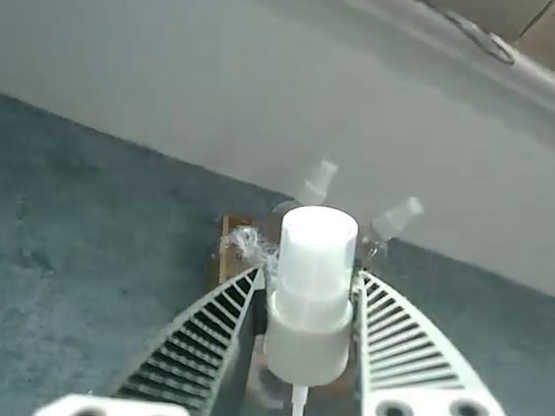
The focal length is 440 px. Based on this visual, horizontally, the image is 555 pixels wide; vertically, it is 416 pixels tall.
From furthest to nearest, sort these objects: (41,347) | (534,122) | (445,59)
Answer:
1. (534,122)
2. (445,59)
3. (41,347)

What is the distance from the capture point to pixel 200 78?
0.460 metres

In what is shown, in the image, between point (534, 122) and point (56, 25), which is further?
point (534, 122)

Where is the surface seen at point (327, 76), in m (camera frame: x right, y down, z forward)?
(0.051, -0.136, 0.461)

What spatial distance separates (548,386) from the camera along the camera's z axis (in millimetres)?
504

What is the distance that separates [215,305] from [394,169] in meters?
0.455

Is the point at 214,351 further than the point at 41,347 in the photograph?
No

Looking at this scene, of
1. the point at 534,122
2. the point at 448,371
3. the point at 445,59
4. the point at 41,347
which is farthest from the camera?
the point at 534,122

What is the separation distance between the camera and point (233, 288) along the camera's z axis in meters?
0.124

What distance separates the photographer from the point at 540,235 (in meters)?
0.607

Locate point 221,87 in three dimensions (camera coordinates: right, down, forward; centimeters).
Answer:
(-5.8, -12.6, 46.6)

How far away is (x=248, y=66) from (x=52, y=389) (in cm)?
33.0

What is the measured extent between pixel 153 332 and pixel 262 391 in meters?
0.094

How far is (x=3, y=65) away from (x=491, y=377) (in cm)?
59.6

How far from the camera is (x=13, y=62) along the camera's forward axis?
0.444 meters

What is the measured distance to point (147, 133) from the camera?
19.49 inches

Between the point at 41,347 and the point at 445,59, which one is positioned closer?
the point at 41,347

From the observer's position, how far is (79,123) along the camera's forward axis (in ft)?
1.599

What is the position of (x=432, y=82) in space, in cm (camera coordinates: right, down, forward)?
(16.2, -13.2, 46.6)

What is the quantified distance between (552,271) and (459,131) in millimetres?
308

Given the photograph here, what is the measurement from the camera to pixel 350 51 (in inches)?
17.52

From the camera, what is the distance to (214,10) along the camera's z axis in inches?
16.50

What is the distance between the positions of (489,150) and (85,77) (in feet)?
1.487
